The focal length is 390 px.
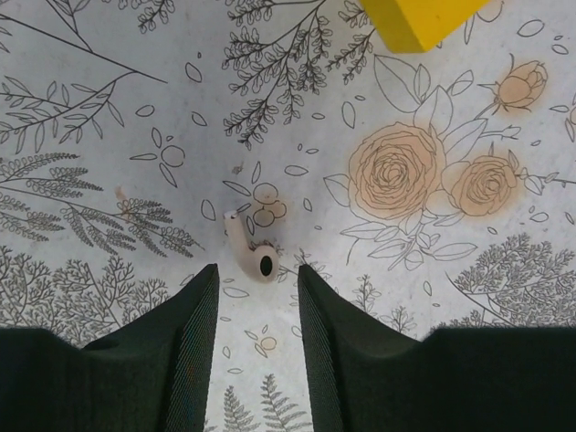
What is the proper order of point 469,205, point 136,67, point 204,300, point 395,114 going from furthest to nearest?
1. point 469,205
2. point 395,114
3. point 136,67
4. point 204,300

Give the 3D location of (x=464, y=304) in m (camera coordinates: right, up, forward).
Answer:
(0.083, -0.042, 0.189)

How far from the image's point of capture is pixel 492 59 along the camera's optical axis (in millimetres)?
146

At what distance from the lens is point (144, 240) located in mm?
148

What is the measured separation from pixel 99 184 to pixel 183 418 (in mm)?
92

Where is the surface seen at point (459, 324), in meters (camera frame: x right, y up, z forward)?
(0.083, -0.053, 0.194)

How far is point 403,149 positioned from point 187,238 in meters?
0.09

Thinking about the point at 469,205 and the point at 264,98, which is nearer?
the point at 264,98

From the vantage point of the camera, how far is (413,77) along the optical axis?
0.14 metres

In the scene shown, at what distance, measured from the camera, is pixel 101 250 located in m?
0.15

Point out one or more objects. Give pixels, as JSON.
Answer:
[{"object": "yellow block", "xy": [424, 15]}]

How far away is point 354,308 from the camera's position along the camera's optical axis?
99mm

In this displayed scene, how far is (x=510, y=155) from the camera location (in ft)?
0.53

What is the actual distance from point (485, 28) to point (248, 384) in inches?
6.95

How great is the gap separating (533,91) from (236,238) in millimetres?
126

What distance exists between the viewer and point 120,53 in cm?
12.2

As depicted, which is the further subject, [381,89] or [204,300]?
[381,89]

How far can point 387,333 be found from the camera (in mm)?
83
